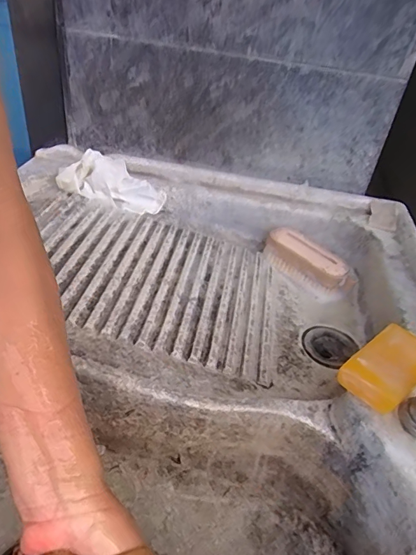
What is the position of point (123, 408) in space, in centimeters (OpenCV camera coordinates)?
(-8.2, 12.7, 38.7)

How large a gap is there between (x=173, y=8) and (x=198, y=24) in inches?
1.44

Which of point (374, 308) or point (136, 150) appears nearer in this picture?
point (374, 308)

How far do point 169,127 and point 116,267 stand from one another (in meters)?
0.257

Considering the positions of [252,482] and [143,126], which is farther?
[143,126]

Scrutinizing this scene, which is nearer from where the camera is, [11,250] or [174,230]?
[11,250]

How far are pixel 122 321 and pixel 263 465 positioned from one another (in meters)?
0.206

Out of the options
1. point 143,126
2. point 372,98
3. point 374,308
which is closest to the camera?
point 374,308

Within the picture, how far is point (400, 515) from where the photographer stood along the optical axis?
299 mm

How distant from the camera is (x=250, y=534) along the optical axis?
39.6cm

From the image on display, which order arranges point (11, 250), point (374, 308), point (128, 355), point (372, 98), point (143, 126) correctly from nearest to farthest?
point (11, 250) < point (128, 355) < point (374, 308) < point (372, 98) < point (143, 126)

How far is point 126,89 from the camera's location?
1.996 feet

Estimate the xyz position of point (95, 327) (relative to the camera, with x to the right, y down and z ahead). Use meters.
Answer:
(-0.117, 0.052, 0.420)

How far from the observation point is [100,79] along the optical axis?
605mm

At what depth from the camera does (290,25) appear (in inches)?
21.04

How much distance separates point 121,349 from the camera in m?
0.408

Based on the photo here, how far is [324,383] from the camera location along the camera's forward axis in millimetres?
445

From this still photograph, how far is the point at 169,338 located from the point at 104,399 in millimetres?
93

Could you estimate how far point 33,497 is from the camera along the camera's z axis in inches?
10.15

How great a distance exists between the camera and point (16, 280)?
279mm

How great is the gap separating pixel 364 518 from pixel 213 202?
44.7cm

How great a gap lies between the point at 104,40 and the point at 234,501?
605 mm

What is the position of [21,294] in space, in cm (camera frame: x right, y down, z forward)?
(-12.8, 1.2, 27.9)
